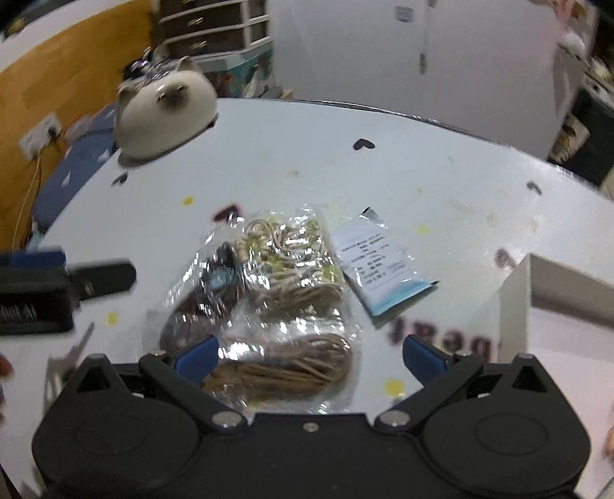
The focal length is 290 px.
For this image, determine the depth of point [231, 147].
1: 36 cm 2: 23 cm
1: 36 cm
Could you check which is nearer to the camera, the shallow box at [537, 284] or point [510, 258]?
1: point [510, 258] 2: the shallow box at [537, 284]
2: the shallow box at [537, 284]
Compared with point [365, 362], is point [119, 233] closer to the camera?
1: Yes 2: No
2: No
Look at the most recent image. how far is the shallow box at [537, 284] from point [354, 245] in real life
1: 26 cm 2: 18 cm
2: 18 cm
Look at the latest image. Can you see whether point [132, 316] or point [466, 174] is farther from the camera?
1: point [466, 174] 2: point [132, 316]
1: point [466, 174]
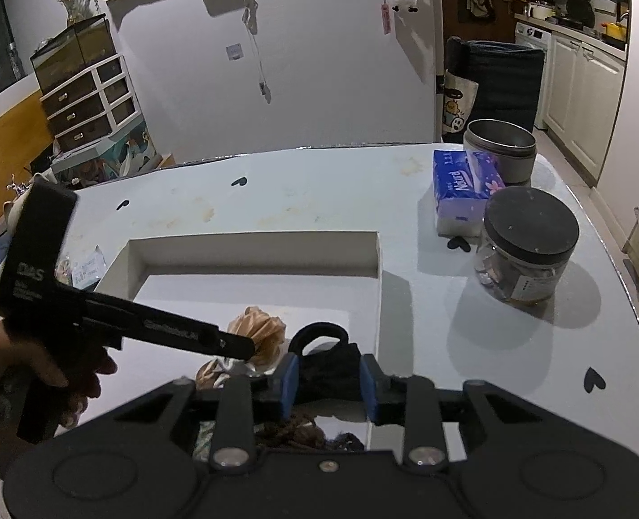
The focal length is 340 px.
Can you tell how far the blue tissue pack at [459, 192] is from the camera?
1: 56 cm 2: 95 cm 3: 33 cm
3: 33 cm
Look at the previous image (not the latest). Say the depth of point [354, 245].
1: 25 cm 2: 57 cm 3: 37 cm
1: 25 cm
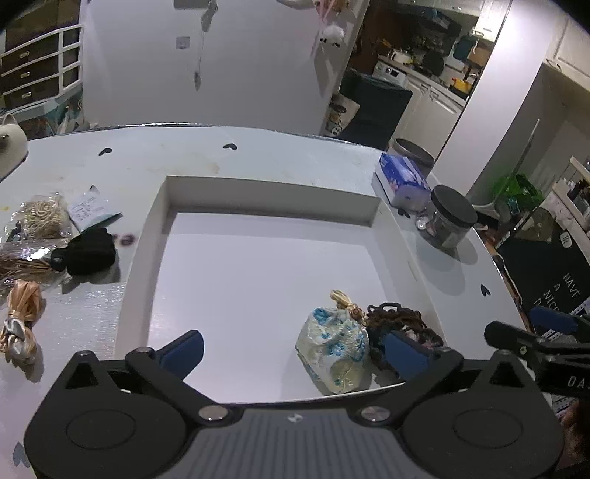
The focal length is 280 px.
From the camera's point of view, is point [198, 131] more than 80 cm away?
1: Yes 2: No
2: No
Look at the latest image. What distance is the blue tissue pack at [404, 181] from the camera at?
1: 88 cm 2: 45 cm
2: 45 cm
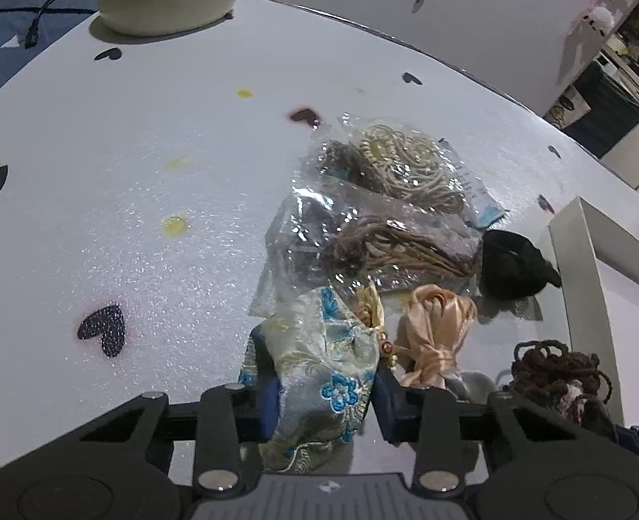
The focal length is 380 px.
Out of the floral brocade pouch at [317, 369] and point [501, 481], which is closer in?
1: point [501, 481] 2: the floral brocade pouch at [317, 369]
1: point [501, 481]
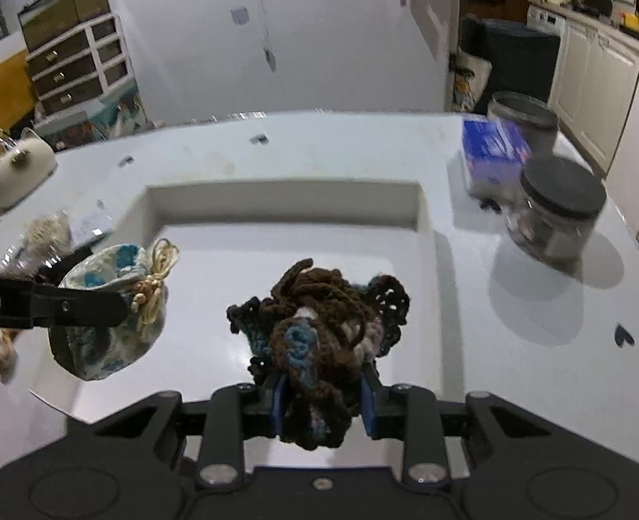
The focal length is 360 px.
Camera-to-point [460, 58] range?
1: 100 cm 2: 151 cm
1: 100 cm
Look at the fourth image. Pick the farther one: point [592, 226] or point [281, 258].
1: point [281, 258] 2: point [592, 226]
2: point [592, 226]
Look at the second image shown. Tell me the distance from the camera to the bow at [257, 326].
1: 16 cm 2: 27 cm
2: 27 cm
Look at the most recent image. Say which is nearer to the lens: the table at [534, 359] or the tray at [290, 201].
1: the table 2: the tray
1: the table
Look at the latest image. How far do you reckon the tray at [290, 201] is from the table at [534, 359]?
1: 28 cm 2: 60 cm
1: 28 cm
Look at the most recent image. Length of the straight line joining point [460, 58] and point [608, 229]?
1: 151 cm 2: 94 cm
2: 94 cm
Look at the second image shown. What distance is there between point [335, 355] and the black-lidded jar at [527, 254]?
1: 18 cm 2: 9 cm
1: 18 cm
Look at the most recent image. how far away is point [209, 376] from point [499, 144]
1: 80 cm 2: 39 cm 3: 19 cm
2: 39 cm
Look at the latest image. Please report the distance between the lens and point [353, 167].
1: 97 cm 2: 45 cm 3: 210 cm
2: 45 cm
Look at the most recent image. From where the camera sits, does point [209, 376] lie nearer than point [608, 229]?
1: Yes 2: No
1: Yes
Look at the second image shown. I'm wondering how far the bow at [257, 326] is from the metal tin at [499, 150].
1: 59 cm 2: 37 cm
2: 37 cm
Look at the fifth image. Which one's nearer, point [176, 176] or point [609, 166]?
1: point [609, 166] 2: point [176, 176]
2: point [176, 176]
